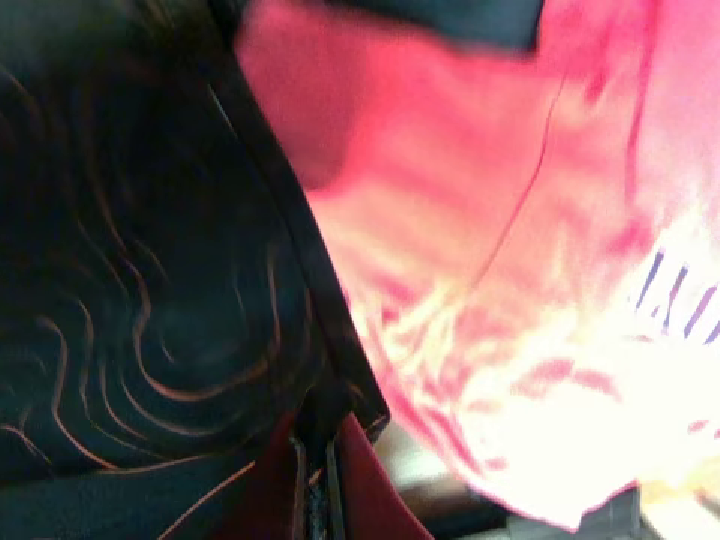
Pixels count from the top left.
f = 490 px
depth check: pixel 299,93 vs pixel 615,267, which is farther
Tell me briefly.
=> Pixel 615,267 is deeper.
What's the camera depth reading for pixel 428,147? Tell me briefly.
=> It's about 0.232m away.
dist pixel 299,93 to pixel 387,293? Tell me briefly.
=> Just about 0.114m.
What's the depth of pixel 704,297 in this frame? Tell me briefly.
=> It's about 0.291m away.
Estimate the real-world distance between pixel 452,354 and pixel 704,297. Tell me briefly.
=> ~0.144m
